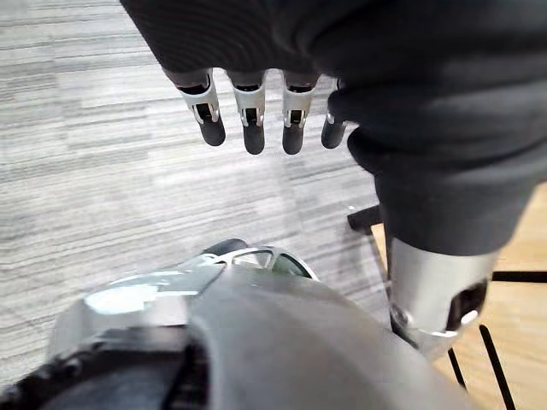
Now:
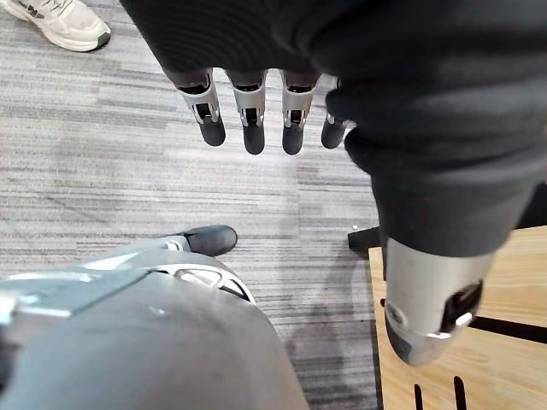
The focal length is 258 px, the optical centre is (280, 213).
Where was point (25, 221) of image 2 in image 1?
[33, 288]
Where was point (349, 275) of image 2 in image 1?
[357, 253]
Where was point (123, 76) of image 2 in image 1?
[87, 114]
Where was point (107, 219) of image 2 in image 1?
[116, 264]
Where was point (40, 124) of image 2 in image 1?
[17, 186]
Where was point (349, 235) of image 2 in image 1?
[348, 217]
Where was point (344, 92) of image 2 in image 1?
on the gripper
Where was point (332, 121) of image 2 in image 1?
on the gripper
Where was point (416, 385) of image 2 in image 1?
hidden
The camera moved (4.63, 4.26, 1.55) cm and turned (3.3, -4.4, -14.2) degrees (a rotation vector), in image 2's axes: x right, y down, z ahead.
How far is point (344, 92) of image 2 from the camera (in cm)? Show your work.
Match in image 1: it moves with the camera, so can't triangulate
Depth by eye ~ 6.1 cm
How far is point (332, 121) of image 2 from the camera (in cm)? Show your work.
Match in image 1: it moves with the camera, so can't triangulate
Depth by eye ~ 15.7 cm
